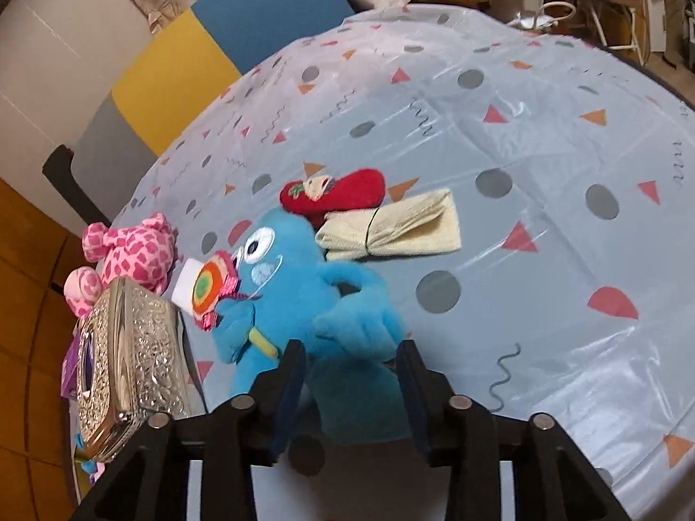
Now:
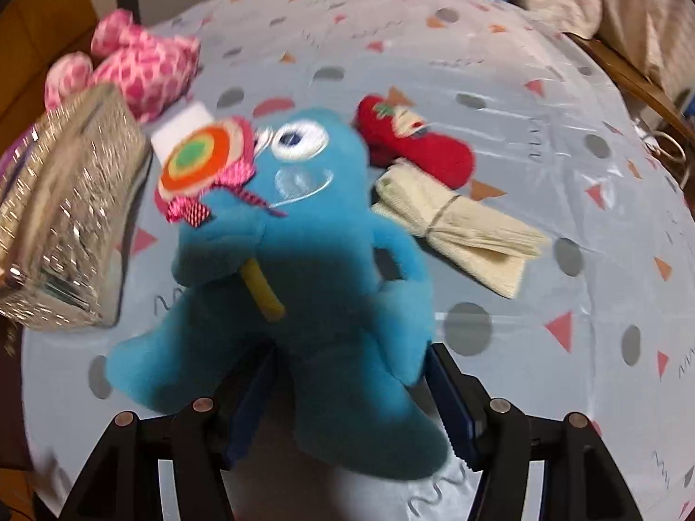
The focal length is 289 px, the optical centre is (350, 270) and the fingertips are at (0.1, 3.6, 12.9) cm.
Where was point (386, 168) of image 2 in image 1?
[325, 225]
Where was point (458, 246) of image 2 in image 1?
[392, 243]
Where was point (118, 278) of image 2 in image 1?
[199, 398]
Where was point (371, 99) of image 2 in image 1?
[287, 186]
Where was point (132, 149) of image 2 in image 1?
[163, 313]
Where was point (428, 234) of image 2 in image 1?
[368, 249]
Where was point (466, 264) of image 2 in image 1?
[408, 249]
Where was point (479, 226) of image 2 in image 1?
[395, 219]
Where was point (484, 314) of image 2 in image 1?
[445, 274]
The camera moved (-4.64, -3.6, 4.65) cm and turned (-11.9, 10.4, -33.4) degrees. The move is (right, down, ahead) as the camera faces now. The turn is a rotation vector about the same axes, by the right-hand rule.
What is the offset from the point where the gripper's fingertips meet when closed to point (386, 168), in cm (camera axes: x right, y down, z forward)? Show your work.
Same point in image 1: (325, 225)
Lens distortion: small
With the camera's turn undone = (325, 225) rotated by (11.9, -10.4, 33.4) degrees = (320, 139)
Parallax in x = 320 - 386 = -66 px
Pixels from centre = 320 - 350 = -30 px
Depth = (focal length * move right - pixels from centre * move ahead) / parallax = (289 * (-4.64) - (-30) * 4.65) / (-66) = (-1340.96 - (-139.5)) / (-66) = -1201.46 / (-66) = 18.2 cm
Right of the camera ~ 2.4 cm
Down from the camera ~ -6.8 cm
From the fingertips = (right, down, depth) - fingertips = (2.4, -6.8, 18.2) - (0.1, 3.6, 12.9) = (2.3, -10.4, 5.3) cm
If I closed now, would that point be between the fingertips? no
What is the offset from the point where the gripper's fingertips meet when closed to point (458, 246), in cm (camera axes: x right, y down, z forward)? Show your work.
Same point in image 1: (392, 243)
Lens distortion: small
With the camera's turn undone = (392, 243) rotated by (11.9, -10.4, 33.4) degrees = (368, 198)
Parallax in x = 368 - 458 = -90 px
Pixels from centre = 368 - 350 = 18 px
Depth = (focal length * move right - pixels from centre * move ahead) / parallax = (289 * (-4.64) - 18 * 4.65) / (-90) = (-1340.96 - 83.7) / (-90) = -1424.66 / (-90) = 15.8 cm
Right of the camera ~ 6.2 cm
Down from the camera ~ -1.4 cm
From the fingertips = (right, down, depth) - fingertips = (6.2, -1.4, 15.8) - (0.1, 3.6, 12.9) = (6.1, -5.0, 2.9) cm
If I closed now, would that point be between the fingertips? no
